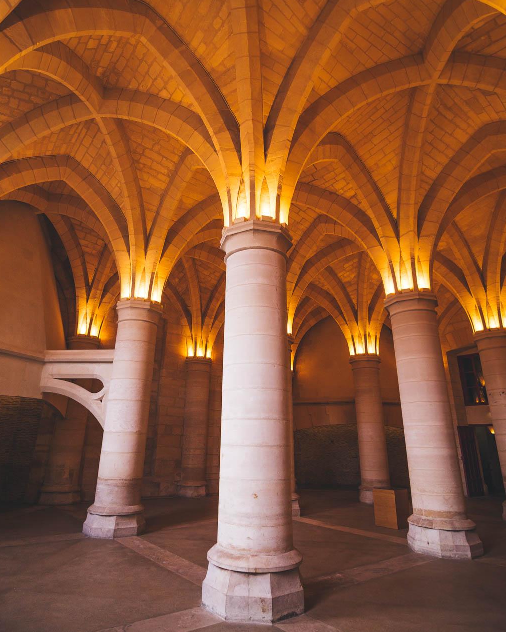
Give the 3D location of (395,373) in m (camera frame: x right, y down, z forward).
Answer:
(6.83, 2.72, 19.62)

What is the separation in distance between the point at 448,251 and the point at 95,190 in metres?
10.7

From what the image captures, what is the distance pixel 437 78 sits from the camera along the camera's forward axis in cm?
713

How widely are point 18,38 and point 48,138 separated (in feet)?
12.5

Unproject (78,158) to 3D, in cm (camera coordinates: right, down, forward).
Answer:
(-410, -372, 951)

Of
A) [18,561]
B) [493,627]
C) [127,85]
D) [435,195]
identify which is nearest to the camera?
[493,627]

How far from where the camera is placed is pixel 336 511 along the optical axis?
1207 cm

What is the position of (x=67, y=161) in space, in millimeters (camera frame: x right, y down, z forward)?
(-4485, -3746, 9806)

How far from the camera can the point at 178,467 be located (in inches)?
599

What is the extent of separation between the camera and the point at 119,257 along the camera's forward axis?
9.95m

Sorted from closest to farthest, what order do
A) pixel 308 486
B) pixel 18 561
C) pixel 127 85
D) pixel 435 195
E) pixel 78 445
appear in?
pixel 18 561
pixel 127 85
pixel 435 195
pixel 78 445
pixel 308 486

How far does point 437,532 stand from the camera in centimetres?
706

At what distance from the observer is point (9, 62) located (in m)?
5.28

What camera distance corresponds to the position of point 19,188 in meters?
10.8

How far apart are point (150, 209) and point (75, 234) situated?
15.0 ft

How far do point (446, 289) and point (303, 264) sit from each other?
7068 millimetres

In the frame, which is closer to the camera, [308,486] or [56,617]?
[56,617]

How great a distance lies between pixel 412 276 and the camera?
890 cm

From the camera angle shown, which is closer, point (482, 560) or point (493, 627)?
point (493, 627)

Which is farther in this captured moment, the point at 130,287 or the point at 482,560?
the point at 130,287

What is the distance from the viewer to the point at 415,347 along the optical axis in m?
8.15

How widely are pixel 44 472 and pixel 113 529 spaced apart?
5.83 meters

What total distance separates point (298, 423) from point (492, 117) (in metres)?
14.6
